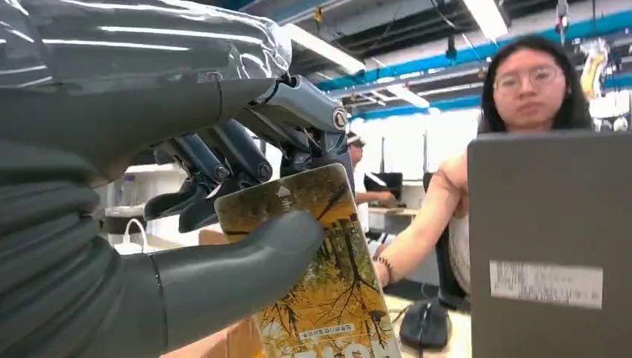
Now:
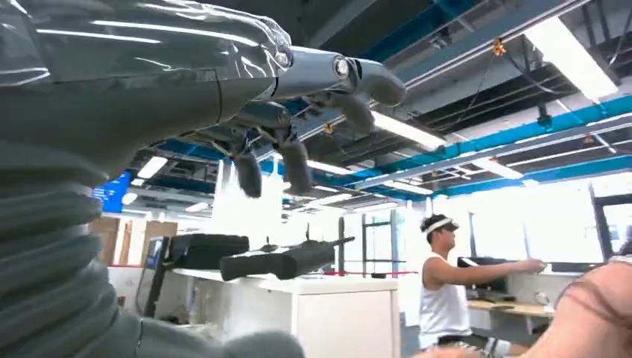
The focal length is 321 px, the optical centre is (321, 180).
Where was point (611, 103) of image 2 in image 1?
[504, 42]
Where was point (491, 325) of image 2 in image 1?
[385, 225]
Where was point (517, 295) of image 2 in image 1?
[407, 202]
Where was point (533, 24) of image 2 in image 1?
out of view
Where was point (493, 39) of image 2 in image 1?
out of view
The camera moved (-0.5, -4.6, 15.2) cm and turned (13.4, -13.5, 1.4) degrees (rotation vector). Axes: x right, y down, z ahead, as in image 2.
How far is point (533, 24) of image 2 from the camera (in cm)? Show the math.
Match in image 1: out of view, so can't triangulate
Estimated depth ≈ 181.3 cm
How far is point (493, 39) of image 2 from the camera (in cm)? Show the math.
Match in image 1: out of view, so can't triangulate
Estimated depth ≈ 194.7 cm
